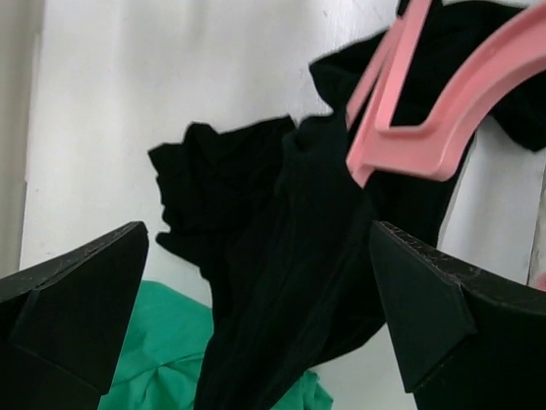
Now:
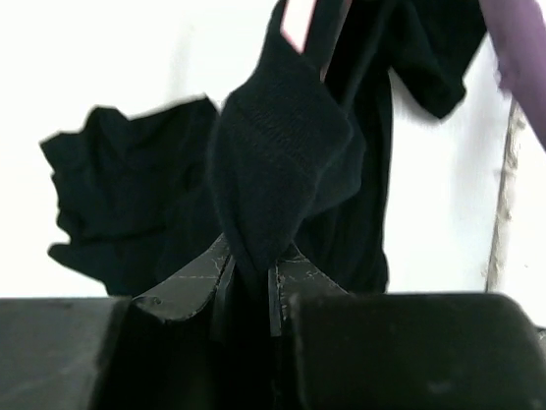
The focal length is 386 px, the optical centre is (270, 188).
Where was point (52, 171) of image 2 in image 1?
[157, 174]
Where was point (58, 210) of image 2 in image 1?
[163, 207]
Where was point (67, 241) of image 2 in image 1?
[170, 231]
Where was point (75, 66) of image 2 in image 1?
[173, 90]
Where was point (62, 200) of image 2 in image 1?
[164, 198]
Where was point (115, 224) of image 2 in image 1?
[208, 219]
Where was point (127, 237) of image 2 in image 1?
[218, 229]
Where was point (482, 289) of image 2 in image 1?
[524, 279]
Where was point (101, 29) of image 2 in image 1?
[193, 59]
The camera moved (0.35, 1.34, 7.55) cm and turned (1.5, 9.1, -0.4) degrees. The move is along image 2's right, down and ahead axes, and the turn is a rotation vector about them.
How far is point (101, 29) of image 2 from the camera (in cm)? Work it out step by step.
In image 1: (193, 59)
Lens distortion: small
With the camera's turn undone = (193, 59) rotated by (-1.5, -9.1, 0.4) degrees = (128, 64)
Shift in y = 64 - 29 = 35 px
Pixels from centre = 64 - 188 = -124 px
Depth = (focal length * move down - pixels from centre * move ahead) / shift = (386 * 1.34 - (-124) * 7.55) / 35 = (517.24 - (-936.2)) / 35 = 1453.44 / 35 = 41.5 cm
